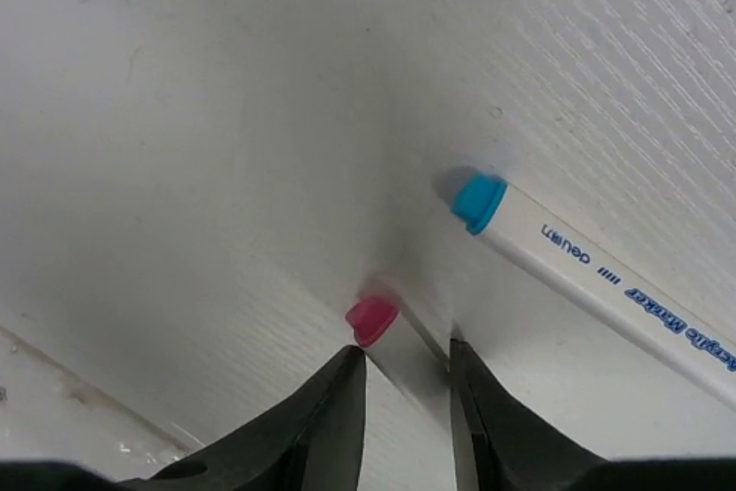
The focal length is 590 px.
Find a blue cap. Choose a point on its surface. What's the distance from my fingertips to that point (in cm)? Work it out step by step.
Where the fingertips would meet: pixel (407, 356), depth ≈ 14.9 cm
Blue cap: pixel (476, 202), depth ≈ 12.0 cm
Forward = object depth − fingertip depth = 12.0 − 14.9 = -2.9 cm
Right of the fingertips ≈ 1.5 cm
Down from the fingertips ≈ -3.5 cm
Total distance = √(forward² + right² + down²) = √((-2.9)² + 1.5² + (-3.5)²) = 4.8 cm
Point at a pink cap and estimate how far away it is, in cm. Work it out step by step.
Location: (373, 314)
Edge pixels: (354, 335), (387, 298)
Span in the image = √((387 − 354)² + (335 − 298)²) = 50 px
True span ≈ 1.3 cm
Distance from the camera = focal length × true span ÷ span in the image = 590 × 1.3 ÷ 50 = 15.3 cm
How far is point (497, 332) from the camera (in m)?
0.144
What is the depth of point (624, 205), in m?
0.120
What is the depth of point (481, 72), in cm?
11.0
